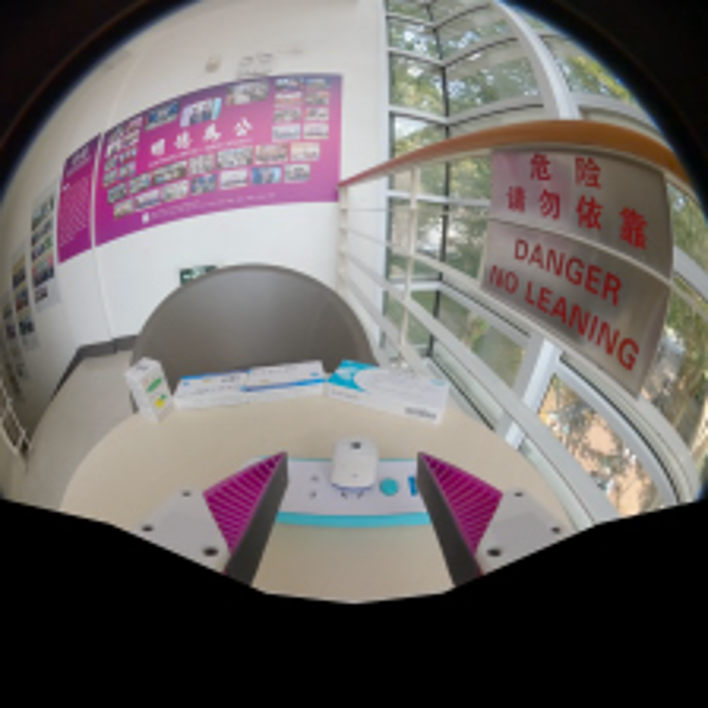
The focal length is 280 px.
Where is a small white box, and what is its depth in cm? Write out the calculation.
Location: (406, 393)
Edges: (330, 376), (444, 403)
Span in pixels = √((444 - 330)² + (403 - 376)²) = 117 px
Actual span ≈ 15.3 cm
Depth = focal length × actual span / span in pixels = 280 × 15.3 / 117 = 36.6 cm
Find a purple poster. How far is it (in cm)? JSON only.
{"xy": [270, 140], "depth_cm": 148.0}
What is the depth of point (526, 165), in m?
0.312
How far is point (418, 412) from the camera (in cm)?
32.8
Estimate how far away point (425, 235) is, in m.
2.303
